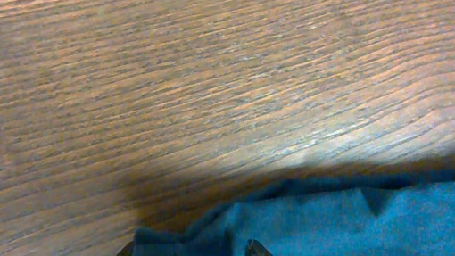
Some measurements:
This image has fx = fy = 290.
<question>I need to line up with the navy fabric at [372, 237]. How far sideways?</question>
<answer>Right 8.2 cm.</answer>
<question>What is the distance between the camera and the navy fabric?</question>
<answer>13.2 cm.</answer>
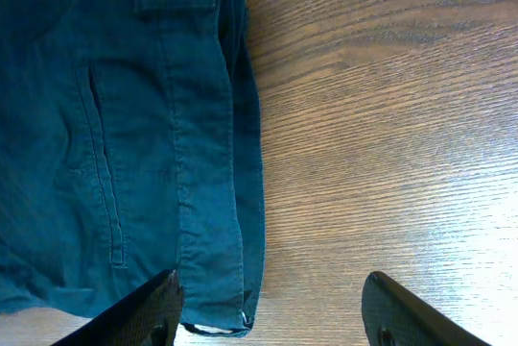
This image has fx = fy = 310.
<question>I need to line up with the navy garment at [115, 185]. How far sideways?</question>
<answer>Left 11.0 cm.</answer>
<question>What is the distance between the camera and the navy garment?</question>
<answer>21.7 cm.</answer>
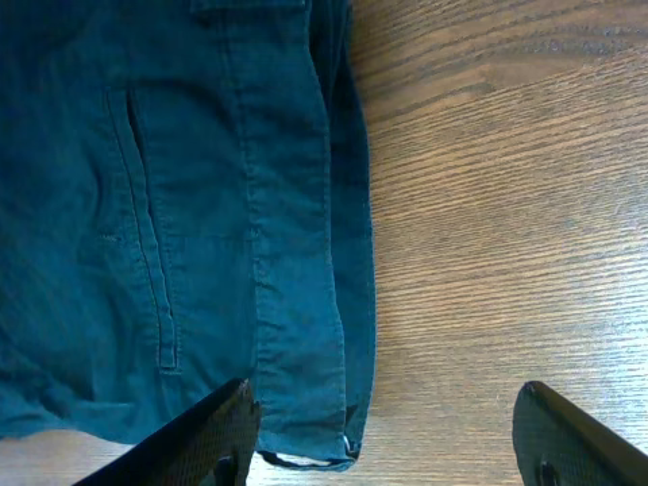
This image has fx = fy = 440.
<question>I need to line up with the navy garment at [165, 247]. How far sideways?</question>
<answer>Left 10.9 cm.</answer>
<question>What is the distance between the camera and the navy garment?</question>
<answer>21.5 cm.</answer>
